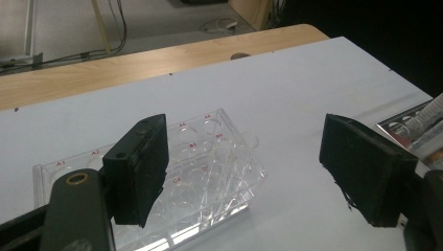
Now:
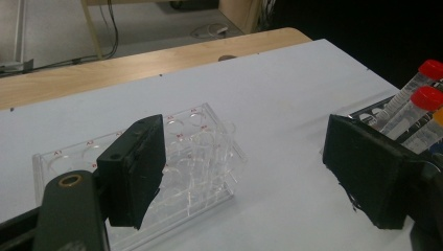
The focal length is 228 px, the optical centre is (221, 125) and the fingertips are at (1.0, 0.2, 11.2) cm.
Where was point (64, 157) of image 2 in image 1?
[67, 168]
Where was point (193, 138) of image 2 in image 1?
[207, 148]
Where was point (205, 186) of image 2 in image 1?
[220, 201]
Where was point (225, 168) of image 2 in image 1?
[242, 183]
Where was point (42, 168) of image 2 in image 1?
[43, 181]
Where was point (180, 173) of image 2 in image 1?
[193, 188]
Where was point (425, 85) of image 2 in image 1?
out of view
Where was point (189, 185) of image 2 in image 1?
[203, 200]
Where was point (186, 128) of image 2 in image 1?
[200, 136]
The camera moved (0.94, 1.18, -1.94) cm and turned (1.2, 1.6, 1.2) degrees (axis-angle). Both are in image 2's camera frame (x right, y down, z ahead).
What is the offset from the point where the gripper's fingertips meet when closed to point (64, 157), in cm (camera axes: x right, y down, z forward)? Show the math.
Match in image 1: (67, 168)
Lens distortion: small
Corrected for the turn = (67, 168) rotated by (-1.2, -1.6, -1.2) degrees = (58, 177)
Parallax in y = 177 - 157 = 20 px
Pixels from centre = 177 - 125 = 52 px
Depth = (focal length · move down - pixels from centre · move ahead) / parallax = (228 · 1.18 - 52 · (-1.94)) / 20 = (269.04 - (-100.88)) / 20 = 369.92 / 20 = 18.5 cm
Right of the camera ≈ -12.9 cm
Down from the camera ≈ 2.6 cm
From the fingertips = (right, down, depth) - fingertips = (-12.9, 2.6, 18.5) - (1.0, 0.2, 11.2) = (-13.9, 2.4, 7.3) cm
Is that point where the fingertips would close? no
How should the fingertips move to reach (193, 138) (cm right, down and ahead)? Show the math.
Match in image 1: (207, 148)
Lens distortion: small
Corrected for the turn = (207, 148) rotated by (-1.2, -1.6, -1.2) degrees = (201, 153)
Parallax in y = 153 - 138 = 15 px
Pixels from centre = 153 - 125 = 28 px
Depth = (focal length · move down - pixels from centre · move ahead) / parallax = (228 · 1.18 - 28 · (-1.94)) / 15 = (269.04 - (-54.32)) / 15 = 323.36 / 15 = 21.6 cm
Right of the camera = (x - centre x) · depth / focal length = (193 - 221) · 21.6 / 228 = -2.7 cm
Down from the camera = (y - centre y) · depth / focal length = (138 - 125) · 21.6 / 228 = 1.2 cm
From the fingertips = (right, down, depth) - fingertips = (-2.7, 1.2, 21.6) - (1.0, 0.2, 11.2) = (-3.7, 1.0, 10.4) cm
Is that point where the fingertips would close? no
